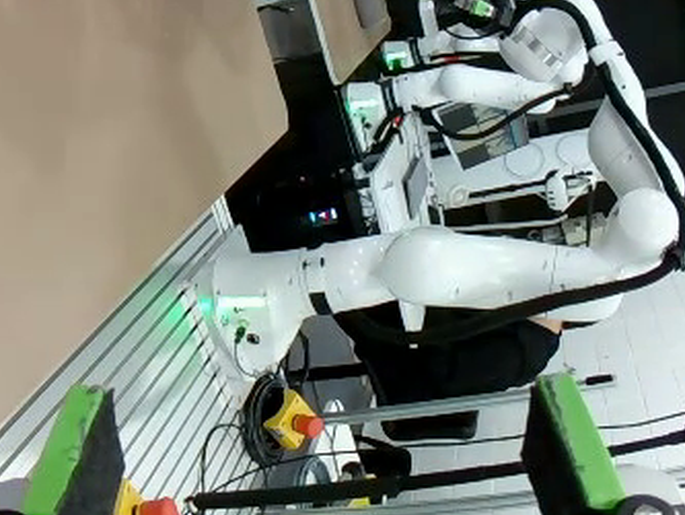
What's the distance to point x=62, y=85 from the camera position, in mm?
Around 655 mm.
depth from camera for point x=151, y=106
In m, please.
0.817 m.
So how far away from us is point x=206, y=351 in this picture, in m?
Looks like 1.151 m.
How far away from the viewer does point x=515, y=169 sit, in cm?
332.7 cm, roughly.
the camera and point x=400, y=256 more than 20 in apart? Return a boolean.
true
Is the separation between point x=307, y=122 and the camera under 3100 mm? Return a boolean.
true
